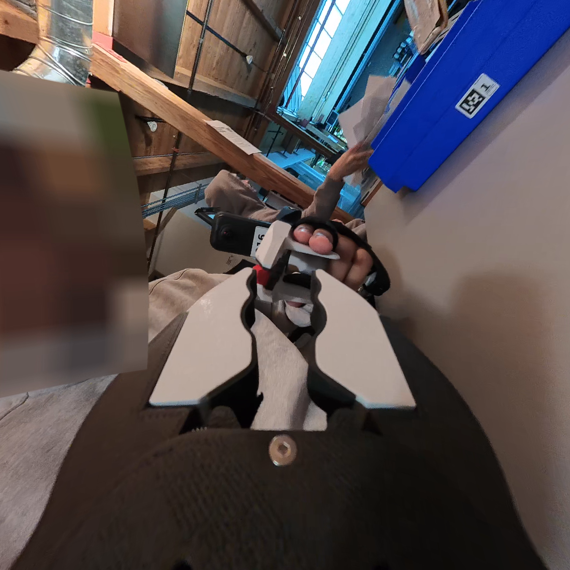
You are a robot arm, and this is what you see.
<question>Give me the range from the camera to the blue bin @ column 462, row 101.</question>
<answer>~13.2 inches</answer>
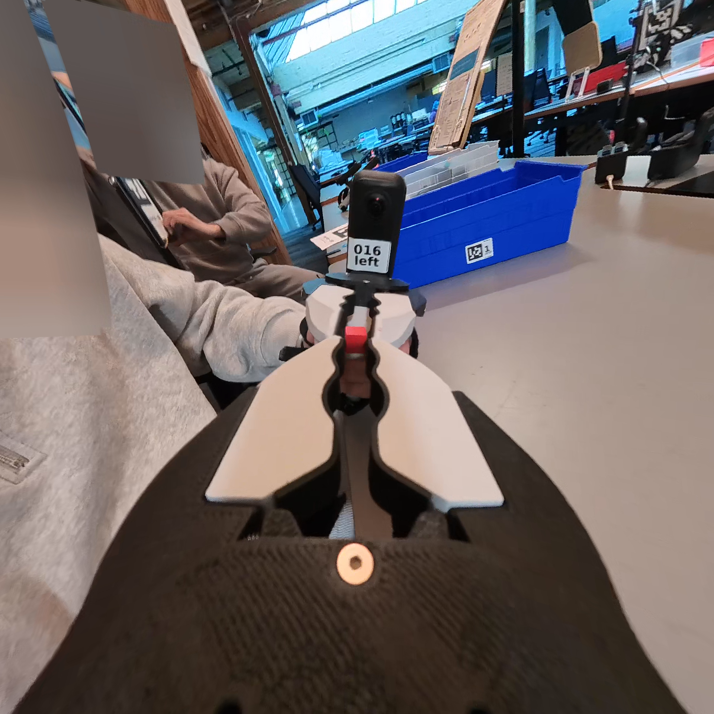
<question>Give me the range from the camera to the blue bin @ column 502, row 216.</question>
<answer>~17.1 inches</answer>
